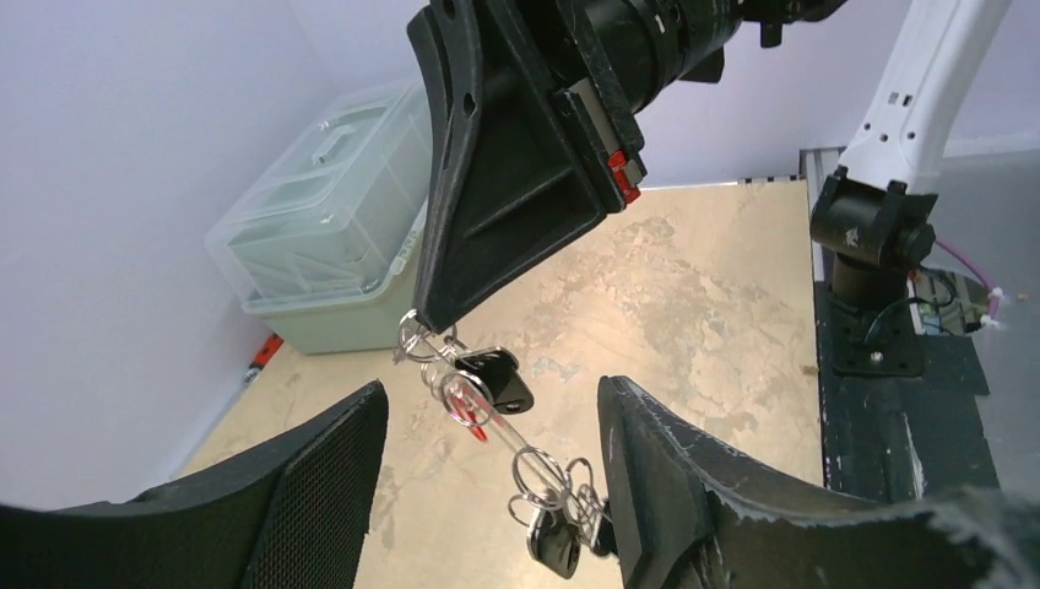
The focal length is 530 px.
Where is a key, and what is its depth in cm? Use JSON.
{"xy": [492, 362], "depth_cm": 20.5}
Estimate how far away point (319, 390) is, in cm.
68.1
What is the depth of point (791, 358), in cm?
51.8
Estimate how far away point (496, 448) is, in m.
0.541
